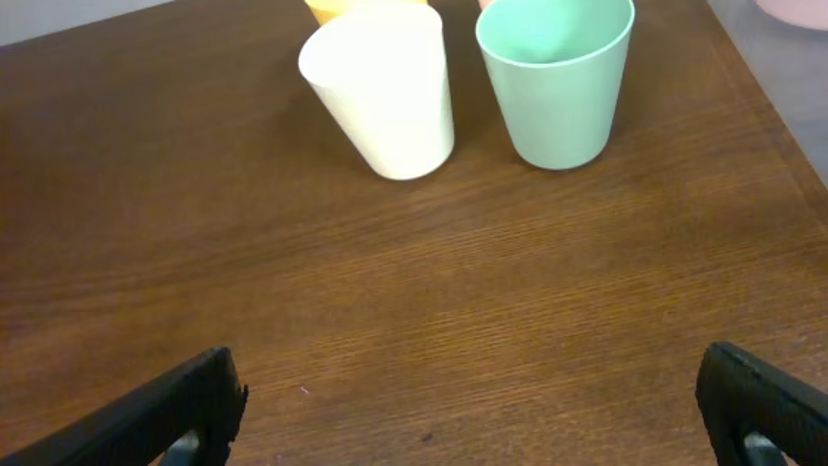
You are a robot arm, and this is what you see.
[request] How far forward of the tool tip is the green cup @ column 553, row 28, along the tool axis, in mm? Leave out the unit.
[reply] 217
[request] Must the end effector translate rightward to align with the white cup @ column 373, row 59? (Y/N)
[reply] N.
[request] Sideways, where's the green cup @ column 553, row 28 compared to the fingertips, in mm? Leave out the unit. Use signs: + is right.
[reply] 45
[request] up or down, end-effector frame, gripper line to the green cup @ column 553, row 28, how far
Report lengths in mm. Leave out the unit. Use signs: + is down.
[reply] -40
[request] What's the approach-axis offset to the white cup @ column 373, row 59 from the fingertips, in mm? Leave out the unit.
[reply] 218
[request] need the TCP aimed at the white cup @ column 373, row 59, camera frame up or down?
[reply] up
